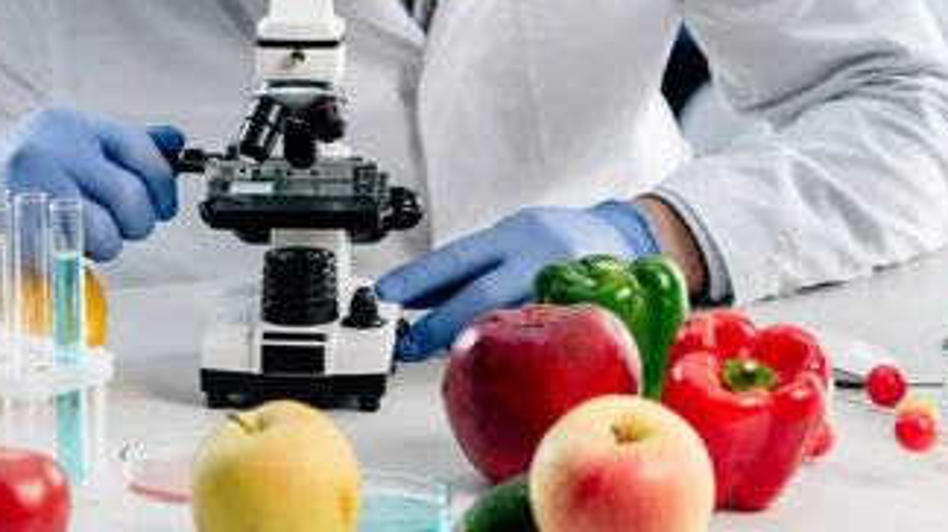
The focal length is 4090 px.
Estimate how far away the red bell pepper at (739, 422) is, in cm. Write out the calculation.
Opposite edges: (739, 312), (739, 511)
Real size ~ 9.4 cm
Apparent size = 511 - 312 = 199 px
Depth = focal length * real size / apparent size = 4090 * 9.4 / 199 = 193.2 cm
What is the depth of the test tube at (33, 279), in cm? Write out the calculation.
Opposite edges: (30, 192), (35, 365)
Real size ~ 8.3 cm
Apparent size = sqrt((35 - 30)**2 + (365 - 192)**2) = 173 px
Depth = focal length * real size / apparent size = 4090 * 8.3 / 173 = 196.2 cm
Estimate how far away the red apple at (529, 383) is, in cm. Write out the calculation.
Opposite edges: (451, 433), (617, 317)
Real size ~ 9.6 cm
Apparent size = sqrt((617 - 451)**2 + (433 - 317)**2) = 203 px
Depth = focal length * real size / apparent size = 4090 * 9.6 / 203 = 193.4 cm
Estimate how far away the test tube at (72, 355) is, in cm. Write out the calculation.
Opposite edges: (66, 200), (74, 485)
Real size ~ 13.6 cm
Apparent size = sqrt((74 - 66)**2 + (485 - 200)**2) = 285 px
Depth = focal length * real size / apparent size = 4090 * 13.6 / 285 = 195.2 cm
